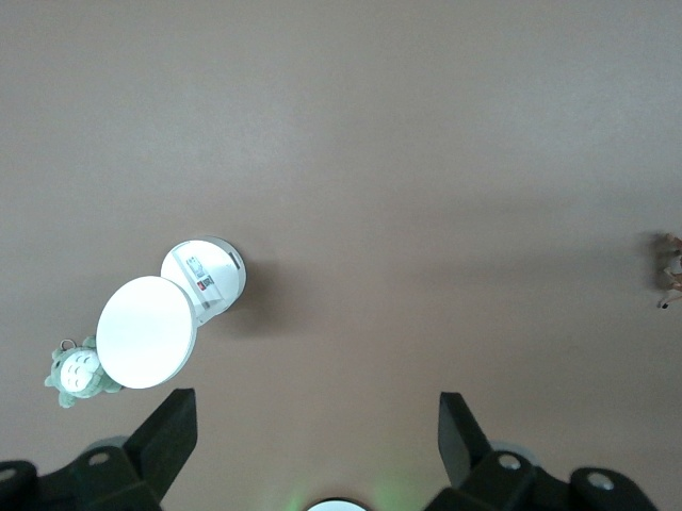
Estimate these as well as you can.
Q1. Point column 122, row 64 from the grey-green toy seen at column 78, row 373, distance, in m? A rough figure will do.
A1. 0.46 m

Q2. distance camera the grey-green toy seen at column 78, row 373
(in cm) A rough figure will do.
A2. 62 cm

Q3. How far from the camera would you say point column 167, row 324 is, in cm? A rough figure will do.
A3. 43 cm

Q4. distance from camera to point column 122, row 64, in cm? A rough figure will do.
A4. 58 cm

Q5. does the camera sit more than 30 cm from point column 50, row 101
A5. yes

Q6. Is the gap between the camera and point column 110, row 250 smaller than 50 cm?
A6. no

